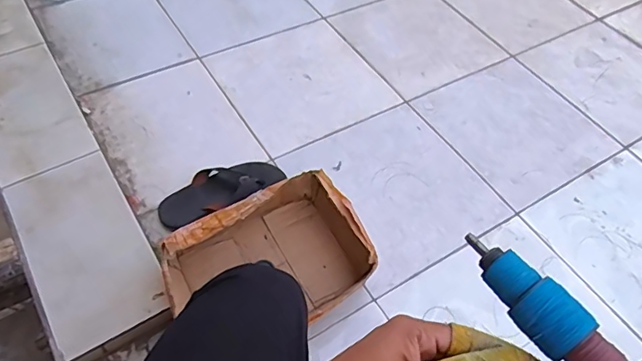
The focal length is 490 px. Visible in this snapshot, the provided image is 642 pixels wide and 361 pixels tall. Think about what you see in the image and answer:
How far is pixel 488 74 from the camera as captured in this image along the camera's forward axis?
54.42 inches

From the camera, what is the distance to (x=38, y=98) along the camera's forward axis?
3.689 ft

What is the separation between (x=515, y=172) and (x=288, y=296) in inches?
29.64

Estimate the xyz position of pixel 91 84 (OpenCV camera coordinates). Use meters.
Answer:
(-0.573, -0.240, 1.232)

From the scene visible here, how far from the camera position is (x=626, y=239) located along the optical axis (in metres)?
1.089

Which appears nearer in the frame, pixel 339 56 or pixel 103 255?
pixel 103 255

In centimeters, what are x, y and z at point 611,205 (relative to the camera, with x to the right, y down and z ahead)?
(67.1, 5.9, 114.0)

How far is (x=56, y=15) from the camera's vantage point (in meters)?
1.406

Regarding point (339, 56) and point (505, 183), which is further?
point (339, 56)

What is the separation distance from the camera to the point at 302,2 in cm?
150.4

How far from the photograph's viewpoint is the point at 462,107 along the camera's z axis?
1.289 meters

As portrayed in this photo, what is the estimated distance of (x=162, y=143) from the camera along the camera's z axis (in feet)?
3.788

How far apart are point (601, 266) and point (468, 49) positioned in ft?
2.345

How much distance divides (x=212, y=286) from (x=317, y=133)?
634 mm

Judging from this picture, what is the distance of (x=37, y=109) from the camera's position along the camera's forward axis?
1.102 m

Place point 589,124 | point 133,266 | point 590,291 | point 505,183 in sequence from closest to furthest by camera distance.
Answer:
point 133,266, point 590,291, point 505,183, point 589,124

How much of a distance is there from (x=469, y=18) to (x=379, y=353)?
1406 mm

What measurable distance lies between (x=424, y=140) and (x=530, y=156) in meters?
0.261

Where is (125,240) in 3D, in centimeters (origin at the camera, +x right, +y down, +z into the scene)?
(-37.4, 11.5, 94.5)

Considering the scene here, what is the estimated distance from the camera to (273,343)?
641 millimetres

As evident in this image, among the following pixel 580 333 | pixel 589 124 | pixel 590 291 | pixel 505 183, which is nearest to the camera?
pixel 580 333

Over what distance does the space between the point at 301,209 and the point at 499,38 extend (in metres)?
0.883

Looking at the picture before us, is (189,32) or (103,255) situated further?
(189,32)
